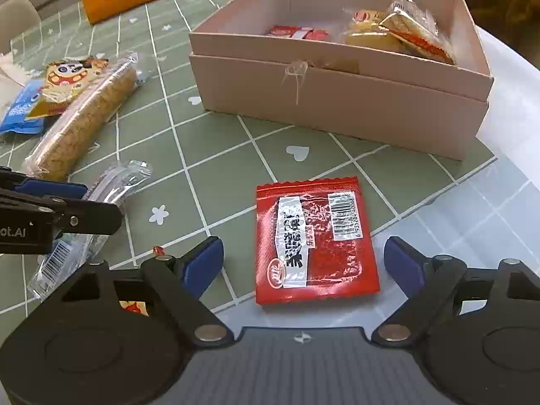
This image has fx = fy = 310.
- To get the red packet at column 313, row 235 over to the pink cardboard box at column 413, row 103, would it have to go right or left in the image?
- right
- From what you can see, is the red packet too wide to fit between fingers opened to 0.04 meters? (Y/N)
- Y
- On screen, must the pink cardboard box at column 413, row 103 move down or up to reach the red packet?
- down
